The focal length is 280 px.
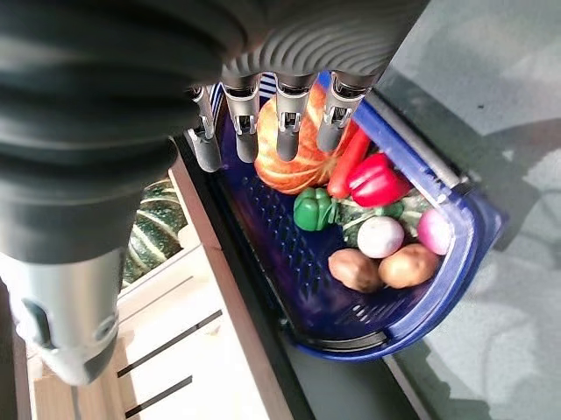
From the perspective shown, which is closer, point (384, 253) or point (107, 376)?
point (384, 253)

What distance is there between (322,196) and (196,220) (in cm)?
22.2

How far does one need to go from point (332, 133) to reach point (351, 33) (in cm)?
10.2

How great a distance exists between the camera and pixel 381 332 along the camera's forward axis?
0.306 m

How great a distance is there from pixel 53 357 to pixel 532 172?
0.635 metres

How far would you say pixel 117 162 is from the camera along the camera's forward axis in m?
0.050

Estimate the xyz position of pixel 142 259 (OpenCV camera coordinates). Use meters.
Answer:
(-0.192, 0.058, 0.437)

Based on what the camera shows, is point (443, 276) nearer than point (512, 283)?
Yes

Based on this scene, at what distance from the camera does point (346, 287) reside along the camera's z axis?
19.18 inches

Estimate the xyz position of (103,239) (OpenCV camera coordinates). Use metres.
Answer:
(-0.031, 0.003, 0.054)

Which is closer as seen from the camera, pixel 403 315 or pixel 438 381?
pixel 403 315

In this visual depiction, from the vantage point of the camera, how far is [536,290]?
0.474 metres

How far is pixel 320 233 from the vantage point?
0.539 metres

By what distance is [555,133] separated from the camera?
0.428 metres

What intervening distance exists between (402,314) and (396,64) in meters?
0.542

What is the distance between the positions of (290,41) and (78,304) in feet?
0.266

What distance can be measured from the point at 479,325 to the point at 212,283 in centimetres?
53.5

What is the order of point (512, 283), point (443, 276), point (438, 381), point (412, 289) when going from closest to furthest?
point (443, 276)
point (412, 289)
point (512, 283)
point (438, 381)

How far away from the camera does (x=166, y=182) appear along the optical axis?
0.493 m

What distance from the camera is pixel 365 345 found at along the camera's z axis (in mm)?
318

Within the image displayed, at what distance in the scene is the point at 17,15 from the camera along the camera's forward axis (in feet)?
0.128

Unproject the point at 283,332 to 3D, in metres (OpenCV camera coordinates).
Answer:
(0.026, 0.163, 0.410)

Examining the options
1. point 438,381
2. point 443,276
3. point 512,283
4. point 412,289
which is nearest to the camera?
point 443,276
